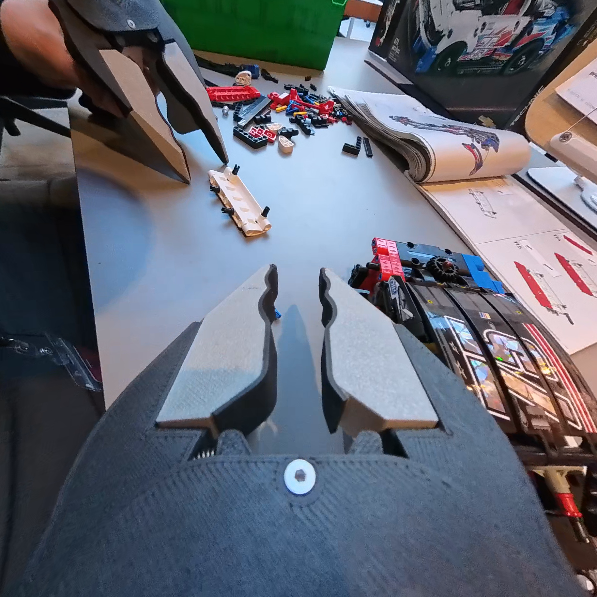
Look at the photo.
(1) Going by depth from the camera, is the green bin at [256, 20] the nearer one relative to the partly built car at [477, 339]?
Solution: Nope
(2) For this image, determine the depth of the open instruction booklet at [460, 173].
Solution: Approximately 34.2 centimetres
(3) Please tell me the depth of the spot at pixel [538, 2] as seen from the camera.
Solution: Approximately 39.1 centimetres
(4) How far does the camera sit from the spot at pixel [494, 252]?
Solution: Approximately 29.3 centimetres
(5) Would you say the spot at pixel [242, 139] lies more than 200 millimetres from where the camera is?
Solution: Yep
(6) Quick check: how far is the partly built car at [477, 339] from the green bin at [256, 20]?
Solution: Approximately 58.2 centimetres
